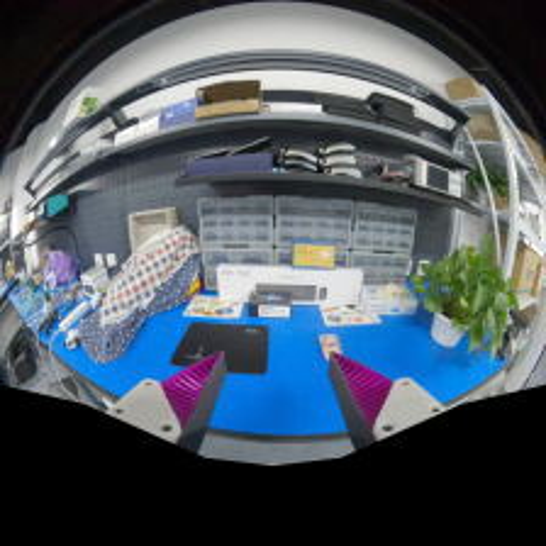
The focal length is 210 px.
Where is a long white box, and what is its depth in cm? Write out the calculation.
Position in the image: (308, 286)
Endpoints: (217, 282), (358, 287)
Size in pixels = √((358 - 217)² + (287 - 282)²) = 141 px
Actual size ≈ 53.4 cm
Depth = focal length × actual size / size in pixels = 210 × 53.4 / 141 = 79.5 cm
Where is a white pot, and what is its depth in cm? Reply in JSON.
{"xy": [442, 330], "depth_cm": 50.9}
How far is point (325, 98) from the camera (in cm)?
55.9
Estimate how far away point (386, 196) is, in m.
0.84
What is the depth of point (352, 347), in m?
0.57
